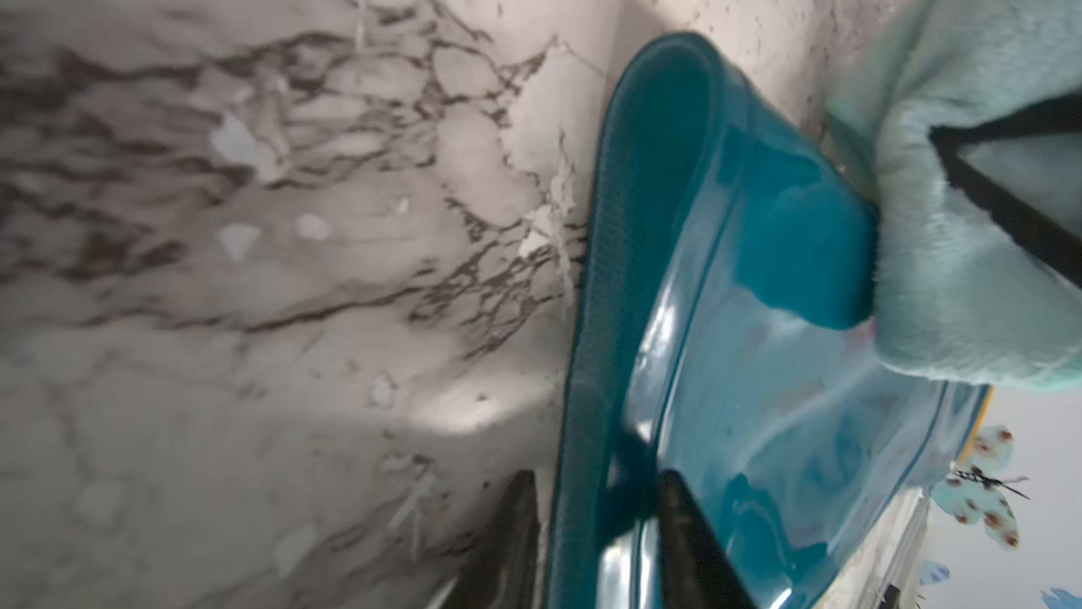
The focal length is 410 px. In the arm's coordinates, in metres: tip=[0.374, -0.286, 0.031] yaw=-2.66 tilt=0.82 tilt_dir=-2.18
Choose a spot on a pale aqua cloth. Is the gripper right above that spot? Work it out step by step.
Pale aqua cloth: at (1046, 5)
Spot straight below the gripper: (589, 486)
Error right in the image ≈ 0.116 m
Error up in the image ≈ 0.111 m
Image right, in the arm's axes = (cos(yaw), sin(yaw)) = (cos(-2.66), sin(-2.66)) = (-0.886, -0.463)
Image up, in the arm's axes = (-sin(yaw), cos(yaw)) = (0.463, -0.886)
Move = error right * image right + error up * image up = 0.116 * (-0.886, -0.463) + 0.111 * (0.463, -0.886) = (-0.051, -0.152) m
New position = tip + move = (0.374, -0.286) + (-0.051, -0.152) = (0.323, -0.438) m
Length of the move = sqrt((-0.051)^2 + (-0.152)^2) = 0.160 m
Lined up (within 0.02 m)? 0.160 >= 0.02, so no
